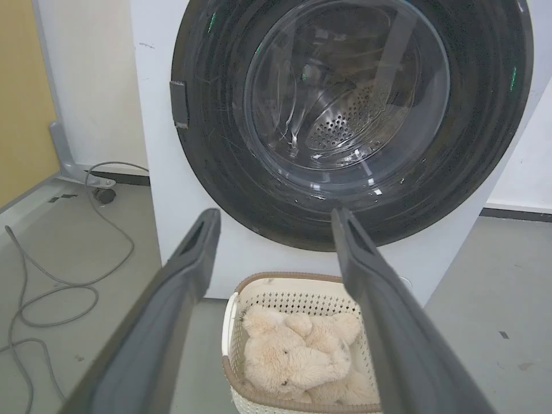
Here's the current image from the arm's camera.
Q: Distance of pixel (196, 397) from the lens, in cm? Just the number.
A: 51.8
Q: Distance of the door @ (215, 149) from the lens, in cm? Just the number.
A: 43.7
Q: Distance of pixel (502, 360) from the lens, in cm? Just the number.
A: 62.5
